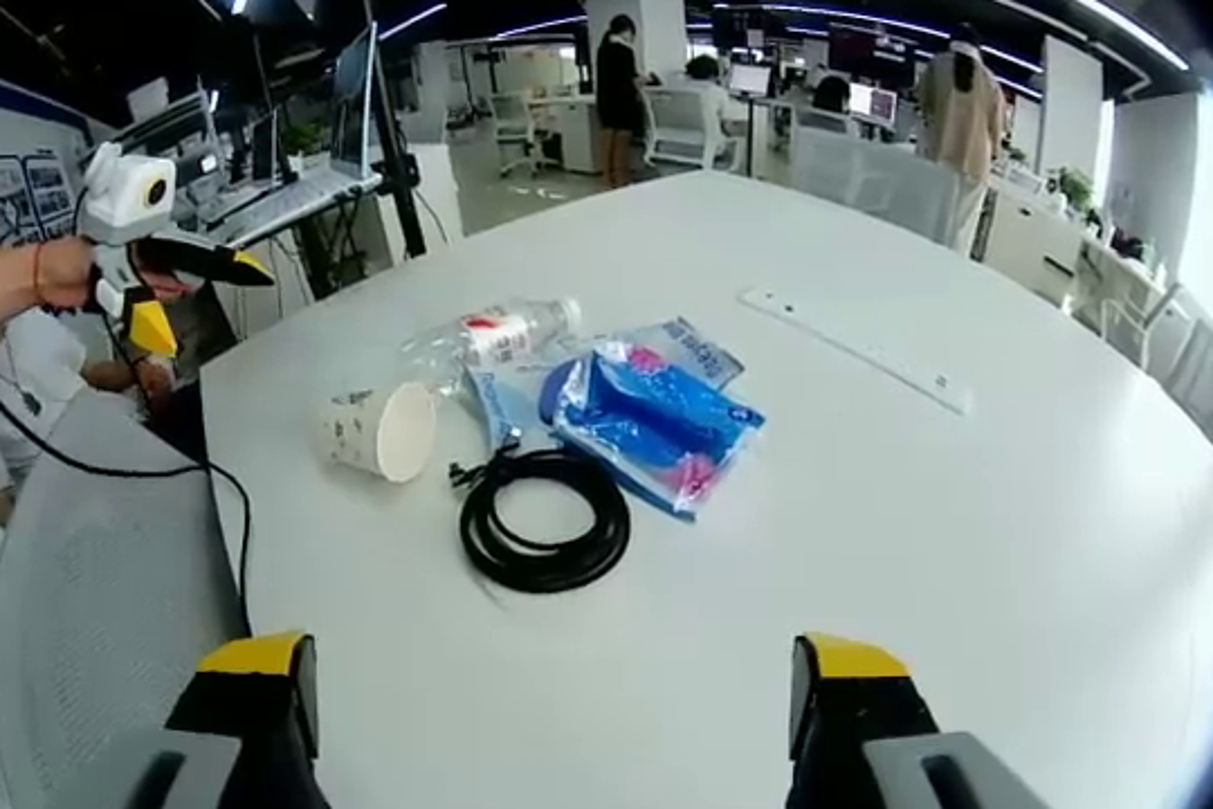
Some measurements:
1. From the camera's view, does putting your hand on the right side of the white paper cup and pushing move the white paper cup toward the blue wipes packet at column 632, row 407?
no
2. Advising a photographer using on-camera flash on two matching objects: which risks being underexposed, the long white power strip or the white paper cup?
the long white power strip
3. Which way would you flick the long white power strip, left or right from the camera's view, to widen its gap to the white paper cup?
right
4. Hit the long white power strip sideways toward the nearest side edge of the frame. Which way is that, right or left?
right
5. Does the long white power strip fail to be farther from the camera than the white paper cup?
no
